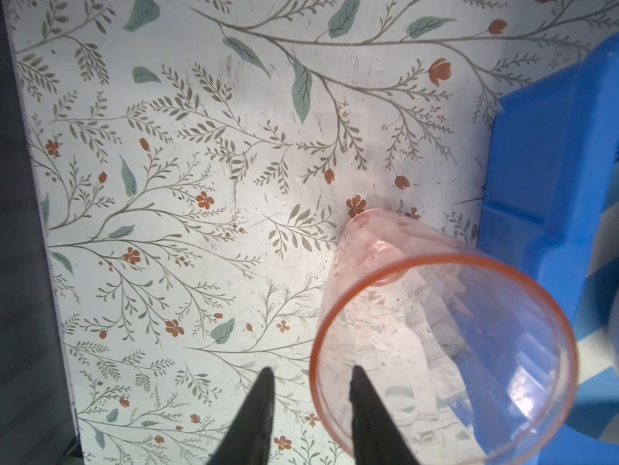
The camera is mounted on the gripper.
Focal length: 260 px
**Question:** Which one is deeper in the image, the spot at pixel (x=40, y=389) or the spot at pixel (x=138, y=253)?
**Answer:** The spot at pixel (x=40, y=389)

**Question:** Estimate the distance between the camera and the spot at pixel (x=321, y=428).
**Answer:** 0.270 m

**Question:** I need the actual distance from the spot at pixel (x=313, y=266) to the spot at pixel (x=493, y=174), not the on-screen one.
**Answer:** 0.149 m

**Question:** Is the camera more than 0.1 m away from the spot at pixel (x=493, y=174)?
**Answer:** Yes

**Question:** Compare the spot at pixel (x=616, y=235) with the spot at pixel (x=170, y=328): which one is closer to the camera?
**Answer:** The spot at pixel (x=616, y=235)

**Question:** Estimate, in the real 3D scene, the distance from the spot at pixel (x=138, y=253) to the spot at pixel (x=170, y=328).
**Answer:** 0.076 m

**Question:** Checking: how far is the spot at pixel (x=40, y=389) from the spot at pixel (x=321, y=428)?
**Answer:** 0.344 m

